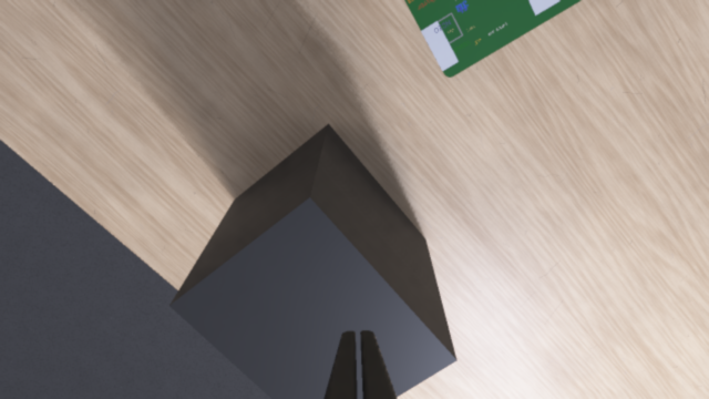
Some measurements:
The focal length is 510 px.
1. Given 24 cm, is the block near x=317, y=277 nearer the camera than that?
yes
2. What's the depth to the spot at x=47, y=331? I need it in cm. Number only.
129.8
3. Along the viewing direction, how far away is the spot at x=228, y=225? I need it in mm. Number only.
220
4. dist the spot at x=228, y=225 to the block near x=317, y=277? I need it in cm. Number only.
6.5
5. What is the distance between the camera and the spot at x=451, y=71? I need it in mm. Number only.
241
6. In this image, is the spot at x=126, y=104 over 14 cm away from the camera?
yes
